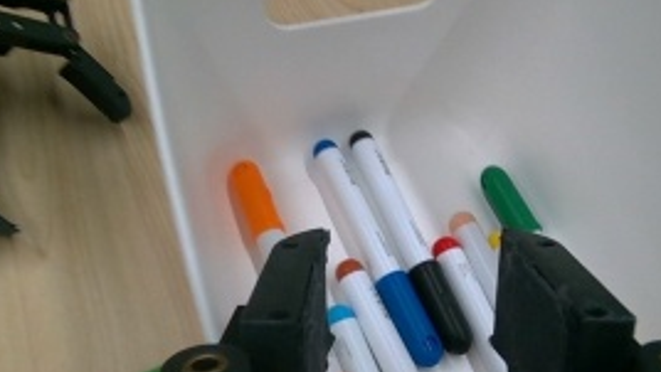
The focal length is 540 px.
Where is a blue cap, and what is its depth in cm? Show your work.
Pixel: (403, 306)
Edge pixels: (388, 274), (433, 362)
Span in the image = √((433 − 388)² + (362 − 274)²) = 99 px
Physical span ≈ 4.6 cm
Distance = focal length × physical span ÷ span in the image = 540 × 4.6 ÷ 99 = 25.1 cm
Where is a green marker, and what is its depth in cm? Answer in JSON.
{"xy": [509, 208], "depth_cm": 28.4}
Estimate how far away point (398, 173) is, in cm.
30.7
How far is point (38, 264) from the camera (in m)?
0.264
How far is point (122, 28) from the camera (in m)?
0.343
